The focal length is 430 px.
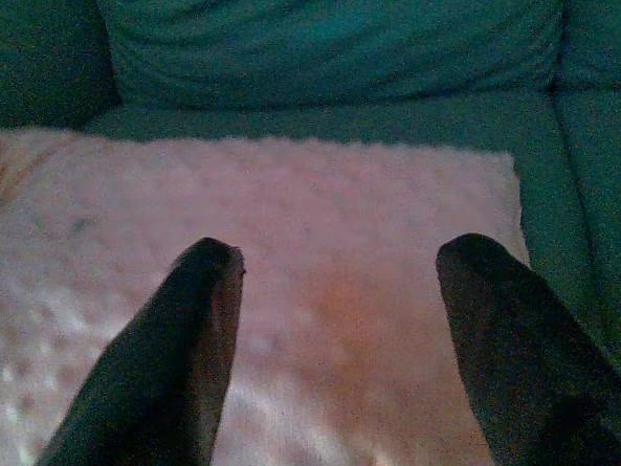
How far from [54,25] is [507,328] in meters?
0.57

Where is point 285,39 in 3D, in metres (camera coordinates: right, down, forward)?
(-0.024, -0.188, 0.410)

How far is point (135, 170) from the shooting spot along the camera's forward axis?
0.24 m

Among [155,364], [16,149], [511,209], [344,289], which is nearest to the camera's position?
[155,364]

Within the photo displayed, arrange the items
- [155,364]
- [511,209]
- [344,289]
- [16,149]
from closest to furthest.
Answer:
[155,364] < [344,289] < [511,209] < [16,149]

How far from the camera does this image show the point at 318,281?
0.17 metres

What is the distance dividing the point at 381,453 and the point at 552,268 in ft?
0.63

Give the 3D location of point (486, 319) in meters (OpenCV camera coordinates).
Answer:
(0.032, 0.016, 0.077)

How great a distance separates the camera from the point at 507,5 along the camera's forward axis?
1.209 ft

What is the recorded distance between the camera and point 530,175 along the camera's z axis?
313 mm

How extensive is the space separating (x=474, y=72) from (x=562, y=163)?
12.9 cm

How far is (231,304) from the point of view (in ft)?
0.29

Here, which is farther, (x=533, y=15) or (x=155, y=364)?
(x=533, y=15)

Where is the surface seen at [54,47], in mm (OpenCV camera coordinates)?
(-288, -209, 474)

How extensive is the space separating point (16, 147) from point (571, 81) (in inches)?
17.97

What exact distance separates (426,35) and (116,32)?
1.115ft

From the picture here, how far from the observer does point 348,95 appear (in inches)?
16.68

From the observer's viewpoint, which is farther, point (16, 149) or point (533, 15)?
point (533, 15)

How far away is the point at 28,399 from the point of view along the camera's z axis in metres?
0.14

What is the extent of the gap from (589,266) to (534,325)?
0.23 m

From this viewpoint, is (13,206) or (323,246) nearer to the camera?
(323,246)

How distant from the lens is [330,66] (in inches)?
16.24

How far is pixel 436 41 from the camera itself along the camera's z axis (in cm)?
38.7
